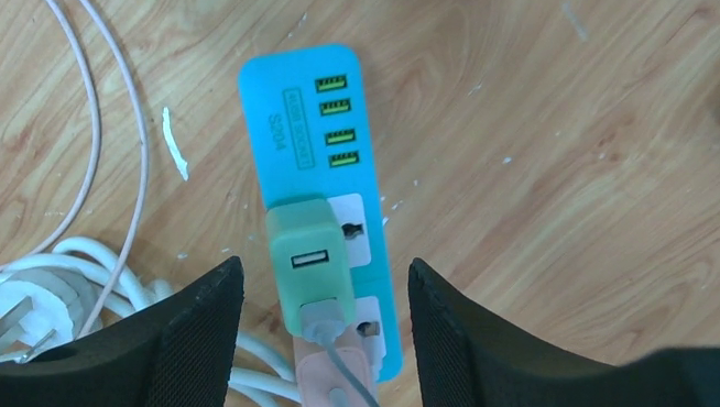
Distance (the spot at [445, 40], the spot at [555, 105]) (inches):
2.6
Distance (the spot at [294, 98], the spot at [305, 222]) (inches):
2.2
Distance (the spot at [639, 87], the spot at [675, 276]) (inches):
4.5
